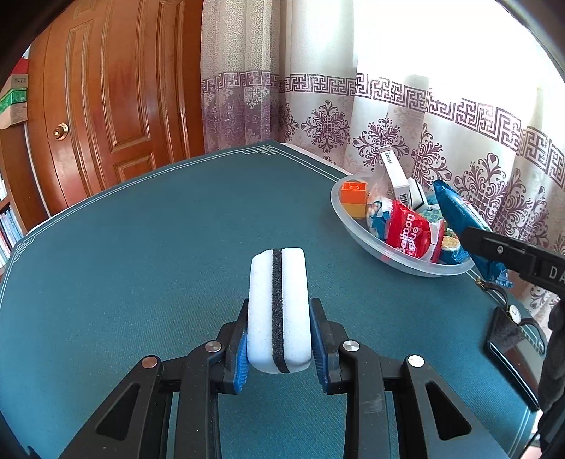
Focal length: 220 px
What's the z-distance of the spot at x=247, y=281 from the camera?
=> 8.1 inches
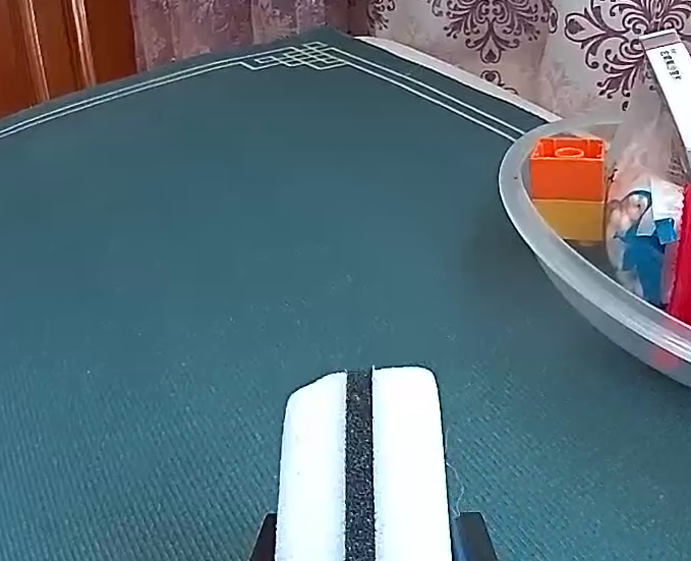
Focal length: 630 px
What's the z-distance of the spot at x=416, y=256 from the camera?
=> 10.8 inches
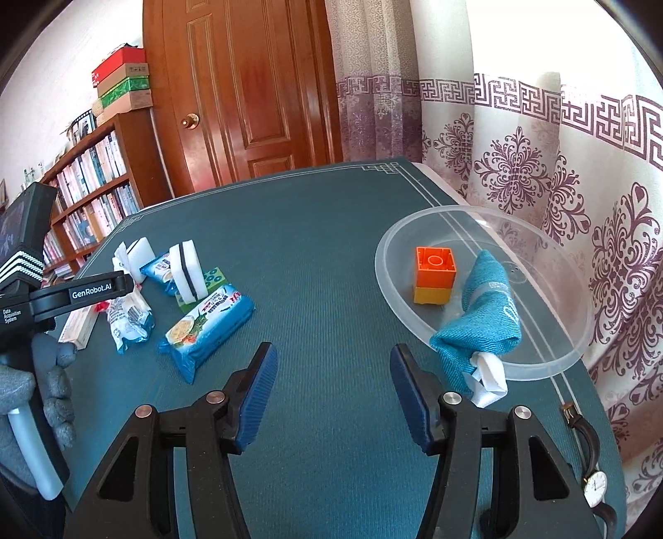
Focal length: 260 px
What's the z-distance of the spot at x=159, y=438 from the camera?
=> 2.2 inches
